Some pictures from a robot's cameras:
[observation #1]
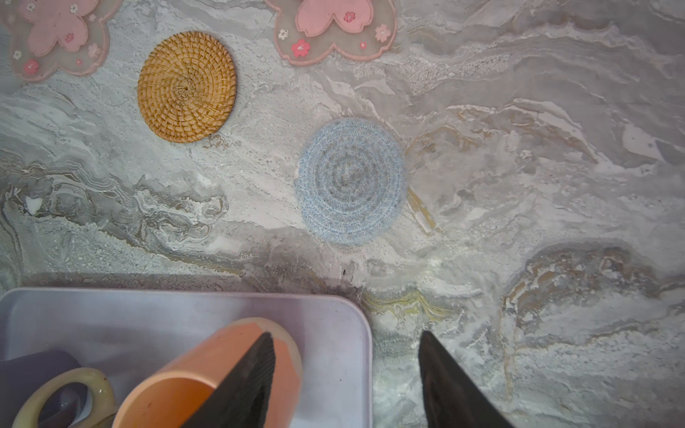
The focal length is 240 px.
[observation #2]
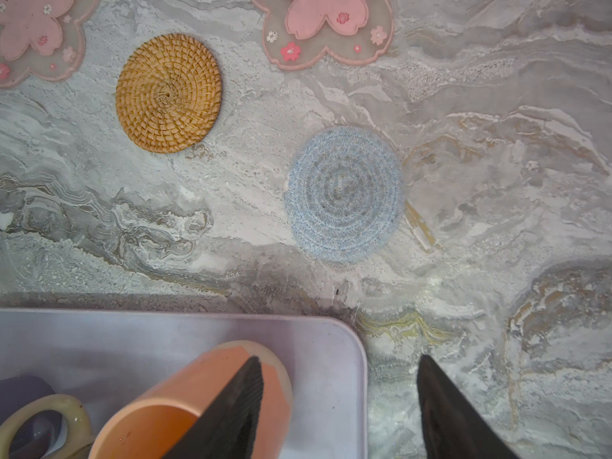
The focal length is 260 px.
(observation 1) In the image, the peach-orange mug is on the left.
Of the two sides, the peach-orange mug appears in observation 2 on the left.
